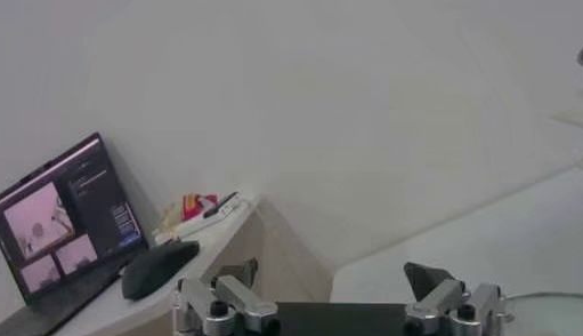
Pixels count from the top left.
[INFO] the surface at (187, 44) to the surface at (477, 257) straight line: 593mm
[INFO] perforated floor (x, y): Perforated floor not visible
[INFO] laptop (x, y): (61, 232)
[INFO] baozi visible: No
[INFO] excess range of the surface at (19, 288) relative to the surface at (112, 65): 117mm
